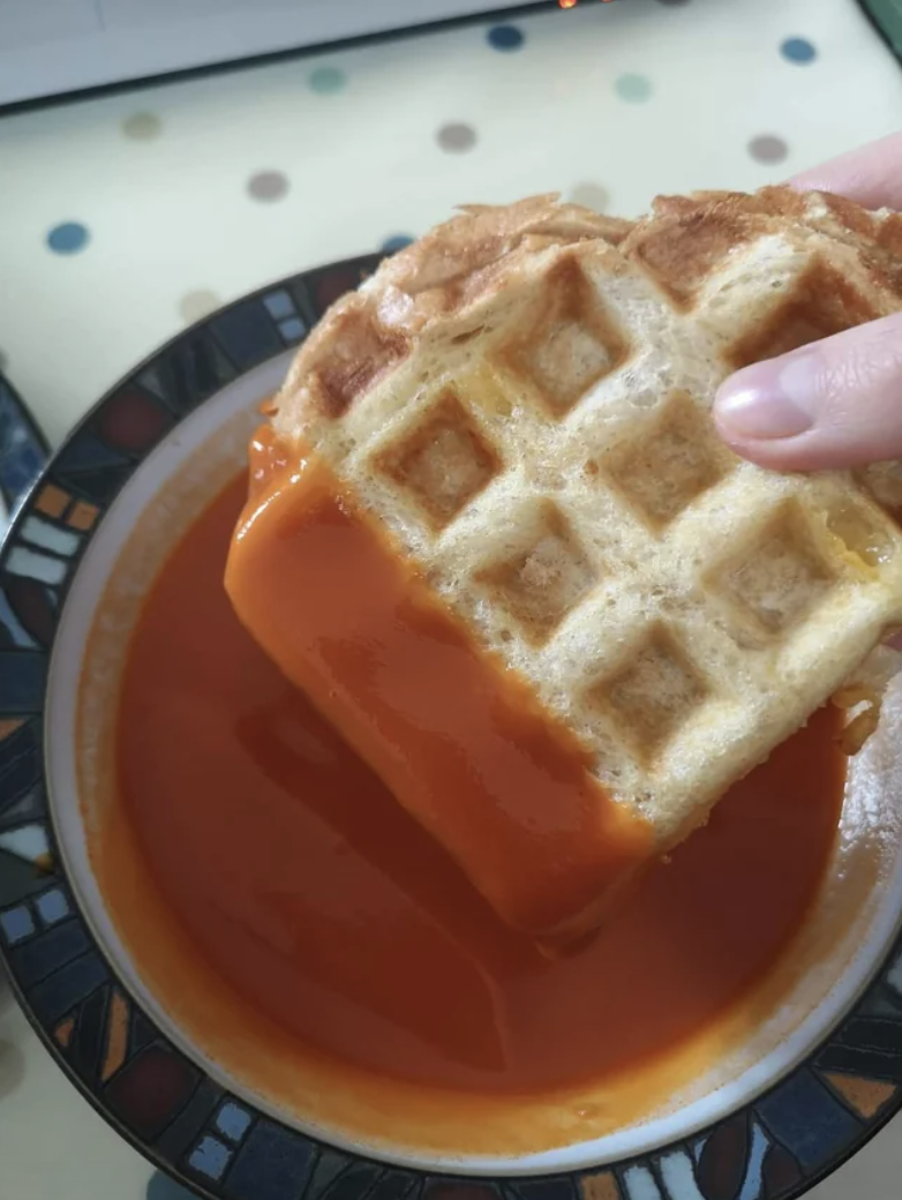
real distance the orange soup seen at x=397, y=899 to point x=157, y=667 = 0.066 m
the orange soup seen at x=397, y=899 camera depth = 0.317 m
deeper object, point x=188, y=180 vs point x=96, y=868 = point x=188, y=180
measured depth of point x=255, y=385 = 0.339 m
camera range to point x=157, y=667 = 0.330 m
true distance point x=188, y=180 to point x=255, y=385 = 0.082 m
